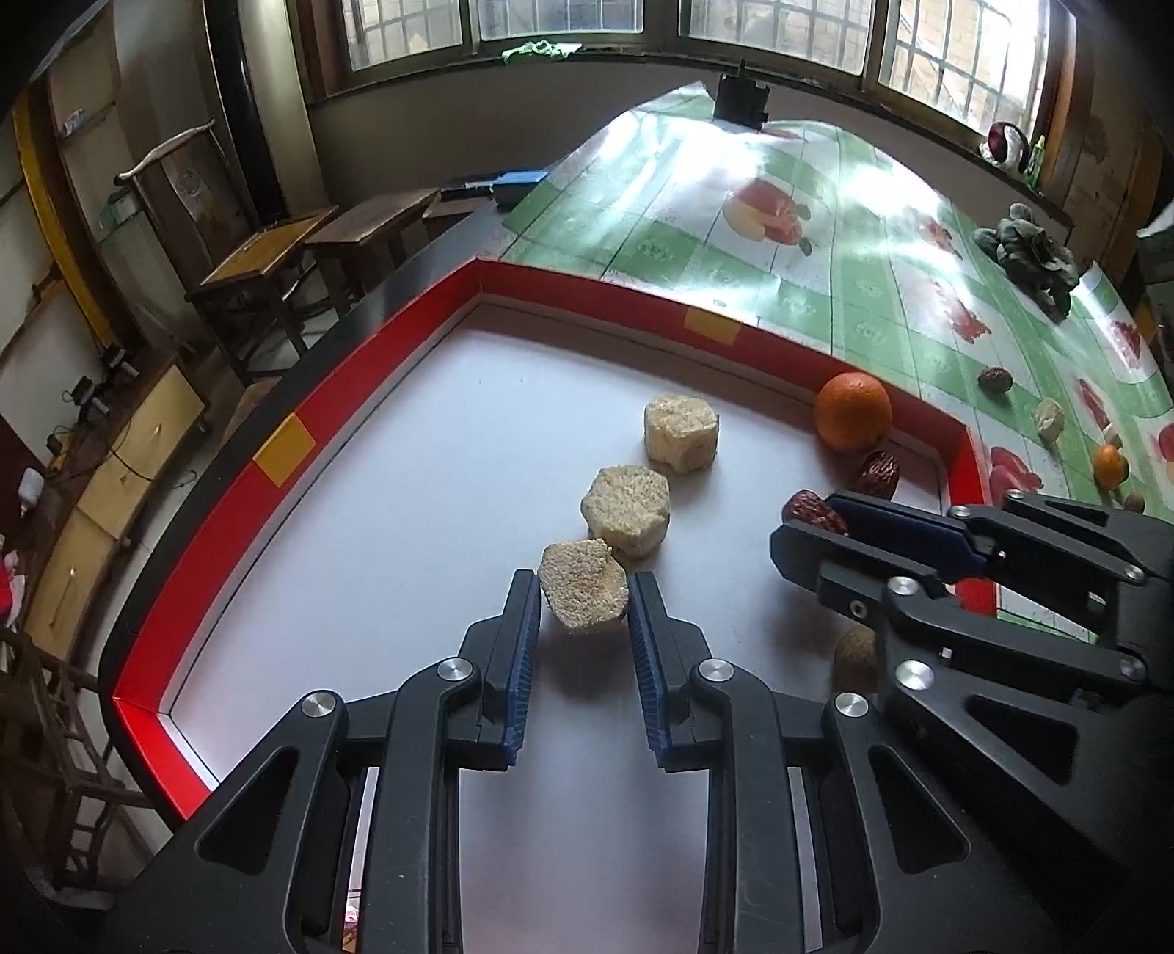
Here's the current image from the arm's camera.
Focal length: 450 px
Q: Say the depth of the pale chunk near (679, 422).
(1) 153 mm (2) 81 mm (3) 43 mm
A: 1
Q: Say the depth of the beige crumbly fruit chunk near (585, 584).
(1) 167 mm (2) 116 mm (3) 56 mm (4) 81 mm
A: 2
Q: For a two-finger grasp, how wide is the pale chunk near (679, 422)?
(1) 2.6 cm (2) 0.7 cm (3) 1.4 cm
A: 1
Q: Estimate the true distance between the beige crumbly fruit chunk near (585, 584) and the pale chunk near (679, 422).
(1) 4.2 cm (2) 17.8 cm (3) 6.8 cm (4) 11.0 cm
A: 3
